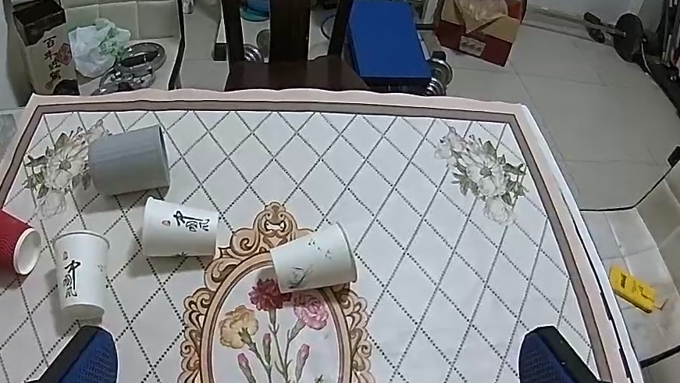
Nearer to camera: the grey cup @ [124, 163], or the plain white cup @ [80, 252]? The plain white cup.
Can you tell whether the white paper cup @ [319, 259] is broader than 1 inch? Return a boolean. True
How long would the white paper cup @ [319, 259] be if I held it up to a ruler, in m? 0.090 metres.
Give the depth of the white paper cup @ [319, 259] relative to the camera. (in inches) 21.3 inches.
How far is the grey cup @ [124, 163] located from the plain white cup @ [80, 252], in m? 0.139 metres.
